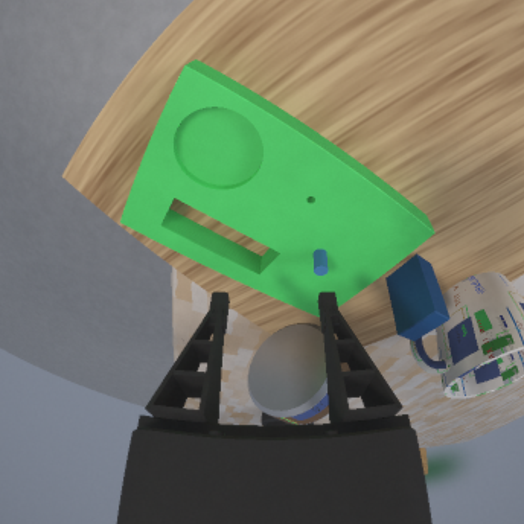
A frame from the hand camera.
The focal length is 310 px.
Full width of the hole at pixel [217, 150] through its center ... 45 mm
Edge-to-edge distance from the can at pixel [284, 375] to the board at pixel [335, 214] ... 16 mm
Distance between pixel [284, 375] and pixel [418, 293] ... 121 mm
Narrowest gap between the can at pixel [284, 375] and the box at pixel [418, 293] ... 54 mm
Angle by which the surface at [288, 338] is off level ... 90 degrees
